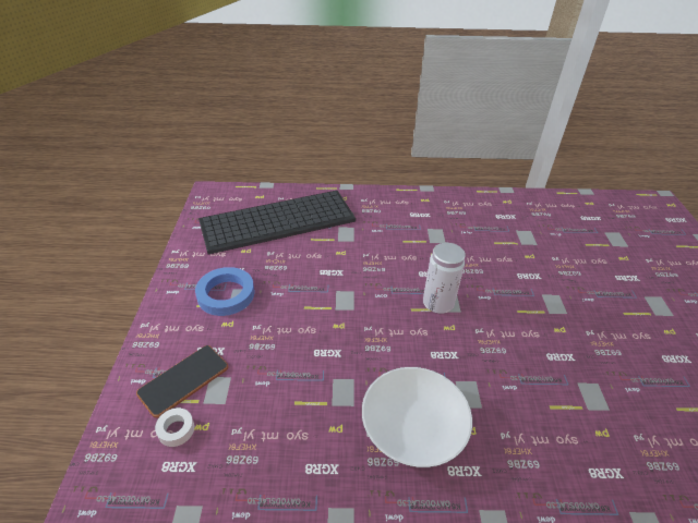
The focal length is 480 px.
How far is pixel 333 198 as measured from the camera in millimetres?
1226

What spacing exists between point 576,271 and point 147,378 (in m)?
0.901

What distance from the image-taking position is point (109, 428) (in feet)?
2.517

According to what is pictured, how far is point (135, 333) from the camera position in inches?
35.81

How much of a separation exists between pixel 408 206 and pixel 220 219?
0.468m

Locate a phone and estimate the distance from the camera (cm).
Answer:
(181, 380), 82.6 cm

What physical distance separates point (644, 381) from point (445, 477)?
0.416m

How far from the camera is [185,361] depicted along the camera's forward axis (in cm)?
85.6

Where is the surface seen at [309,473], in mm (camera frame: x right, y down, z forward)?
(-60, 318, 721)

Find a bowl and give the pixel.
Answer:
(417, 416)

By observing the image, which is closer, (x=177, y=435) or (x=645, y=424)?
(x=177, y=435)

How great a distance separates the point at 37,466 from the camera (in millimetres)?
1508

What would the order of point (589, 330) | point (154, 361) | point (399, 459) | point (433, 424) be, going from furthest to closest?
point (589, 330) > point (154, 361) > point (433, 424) > point (399, 459)

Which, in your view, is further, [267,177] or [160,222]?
[267,177]

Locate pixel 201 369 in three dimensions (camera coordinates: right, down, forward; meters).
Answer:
(-0.259, 0.190, 0.843)

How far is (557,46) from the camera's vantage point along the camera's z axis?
8.257 ft

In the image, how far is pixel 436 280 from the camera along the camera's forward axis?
0.903m

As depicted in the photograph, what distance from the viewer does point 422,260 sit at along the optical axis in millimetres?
1078

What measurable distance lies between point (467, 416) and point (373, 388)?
0.155 meters

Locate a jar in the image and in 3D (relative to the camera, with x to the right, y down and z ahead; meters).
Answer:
(444, 277), at (0.177, 0.029, 0.890)
